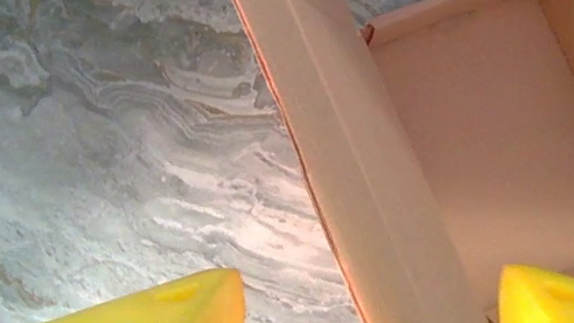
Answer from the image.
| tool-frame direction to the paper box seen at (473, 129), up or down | Down. |
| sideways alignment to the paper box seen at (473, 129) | Right by 5 cm. |
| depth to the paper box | 27 cm. |
